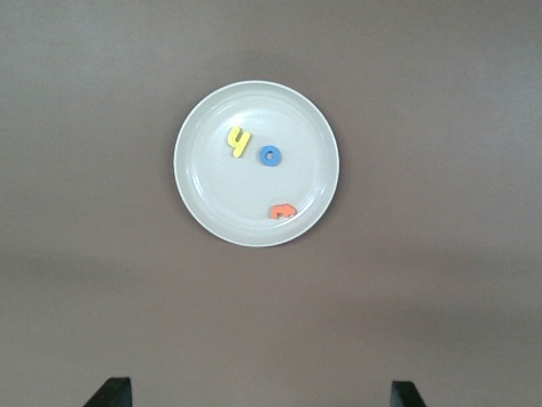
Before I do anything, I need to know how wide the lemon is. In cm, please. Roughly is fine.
I'd need a view that shows the lemon, and this one doesn't.
Locate a beige plate and estimate the distance from the camera (cm).
(226,198), 56 centimetres
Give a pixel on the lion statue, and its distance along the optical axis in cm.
The camera can't see the lion statue from here.
